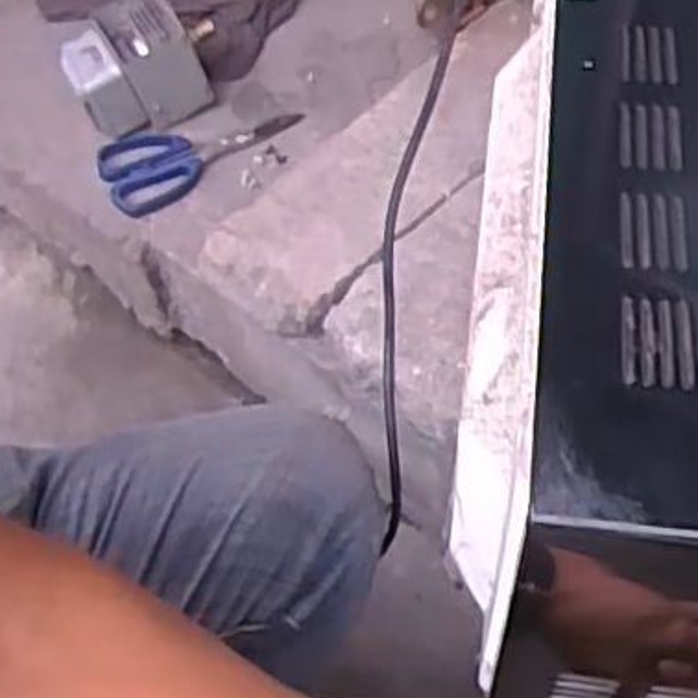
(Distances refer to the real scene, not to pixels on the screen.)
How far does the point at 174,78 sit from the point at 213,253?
0.613 feet

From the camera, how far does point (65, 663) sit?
406 millimetres

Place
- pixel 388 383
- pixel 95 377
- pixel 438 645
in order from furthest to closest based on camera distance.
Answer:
pixel 95 377
pixel 438 645
pixel 388 383

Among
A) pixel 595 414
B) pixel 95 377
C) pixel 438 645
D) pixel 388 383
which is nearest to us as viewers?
pixel 595 414

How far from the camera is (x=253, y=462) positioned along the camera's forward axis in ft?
1.995

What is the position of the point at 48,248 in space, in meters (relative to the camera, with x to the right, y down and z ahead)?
(-0.284, -0.095, 1.005)

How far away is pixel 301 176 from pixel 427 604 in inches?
13.76

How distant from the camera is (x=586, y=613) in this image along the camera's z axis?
1.681 ft

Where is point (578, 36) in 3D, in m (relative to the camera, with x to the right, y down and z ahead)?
(0.109, -0.148, 0.497)

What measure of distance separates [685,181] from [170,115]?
1.849ft

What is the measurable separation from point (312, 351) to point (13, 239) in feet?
1.373

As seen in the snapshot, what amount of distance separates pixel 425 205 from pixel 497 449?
1.321ft

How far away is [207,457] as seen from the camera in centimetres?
61.2

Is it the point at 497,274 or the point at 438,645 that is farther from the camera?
the point at 438,645

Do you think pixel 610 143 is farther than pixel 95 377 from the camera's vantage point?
No

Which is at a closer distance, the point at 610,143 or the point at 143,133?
the point at 610,143

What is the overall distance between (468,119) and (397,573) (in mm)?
365

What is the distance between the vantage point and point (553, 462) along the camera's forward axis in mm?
365

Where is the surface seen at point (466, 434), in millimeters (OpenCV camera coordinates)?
(49, 36, 441)

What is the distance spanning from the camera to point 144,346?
96.7cm

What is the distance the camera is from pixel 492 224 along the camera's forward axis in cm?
50.0

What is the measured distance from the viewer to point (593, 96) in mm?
473

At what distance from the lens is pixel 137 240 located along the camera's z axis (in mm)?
846
